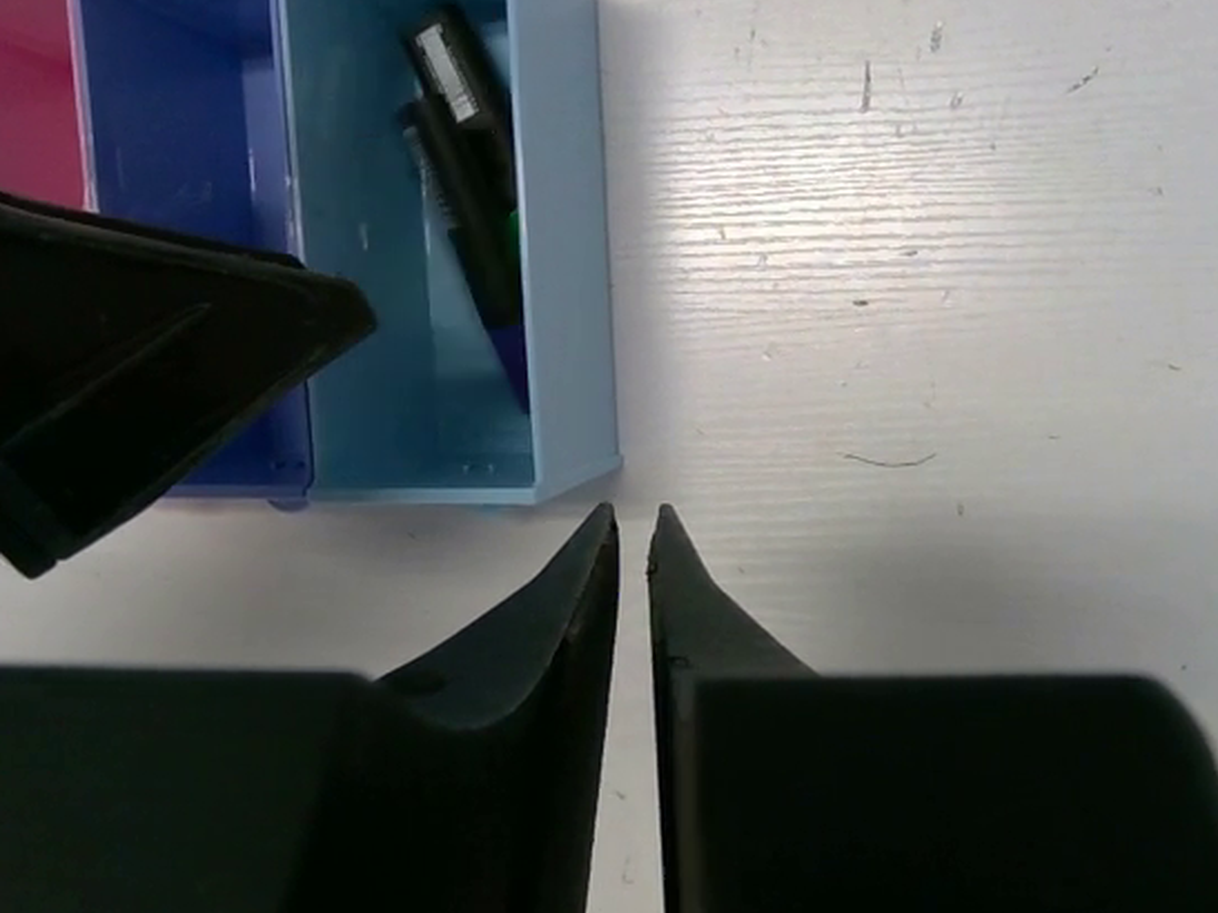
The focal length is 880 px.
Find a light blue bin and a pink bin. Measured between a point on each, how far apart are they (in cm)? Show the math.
Light blue bin: at (415, 415), depth ≈ 30.7 cm
Pink bin: at (18, 119), depth ≈ 31.8 cm
Offset in the image plane ≈ 18.6 cm
Depth offset = 31.8 − 30.7 = 1.1 cm
Total distance = √(offset in the image plane² + depth offset²) = √(18.6² + 1.1²) = 18.6 cm
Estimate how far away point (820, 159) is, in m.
0.281
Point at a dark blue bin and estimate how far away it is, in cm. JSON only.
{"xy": [177, 23], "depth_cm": 30.0}
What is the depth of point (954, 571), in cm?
28.1
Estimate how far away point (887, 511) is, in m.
0.285
